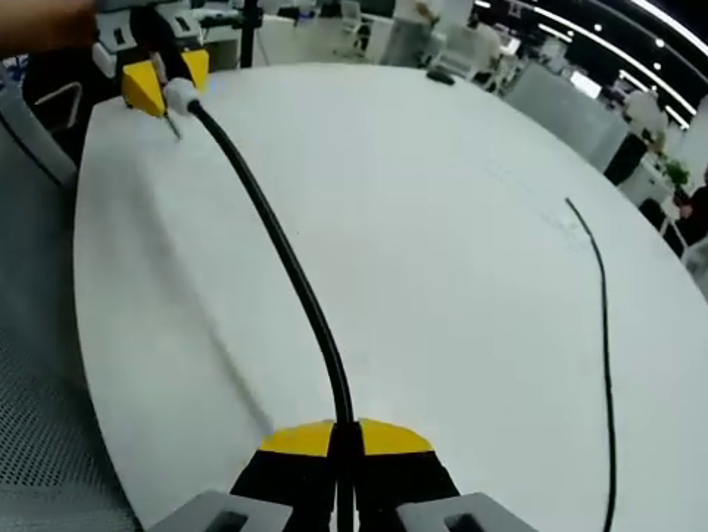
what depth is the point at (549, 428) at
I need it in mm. I'd say 192 millimetres.
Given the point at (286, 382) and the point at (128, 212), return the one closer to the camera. Looks like the point at (286, 382).
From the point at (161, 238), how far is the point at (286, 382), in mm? Around 167 millimetres, point to point.
